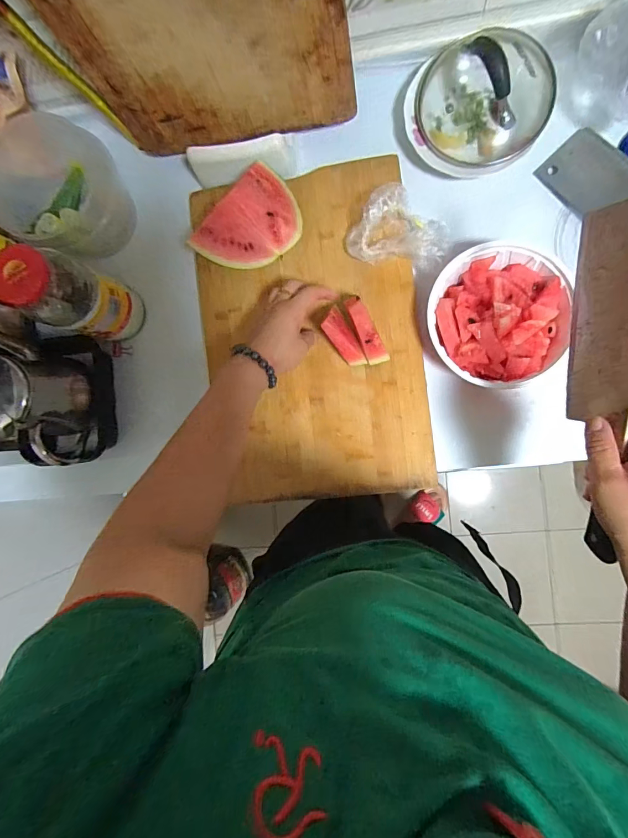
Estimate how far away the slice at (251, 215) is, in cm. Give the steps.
Edges: (283, 180), (212, 262)
Real size ≈ 13.7 cm
Apparent size = √((283 − 212)² + (262 − 180)²) = 108 px
Focal length ≈ 390 px
Distance from the camera = focal length × real size ÷ apparent size = 390 × 13.7 ÷ 108 = 49.5 cm
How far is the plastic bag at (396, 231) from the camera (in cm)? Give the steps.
Edges: (344, 240), (447, 240)
Real size ≈ 13.1 cm
Apparent size = 447 − 344 = 103 px
Distance from the camera = focal length × real size ÷ apparent size = 390 × 13.1 ÷ 103 = 49.6 cm
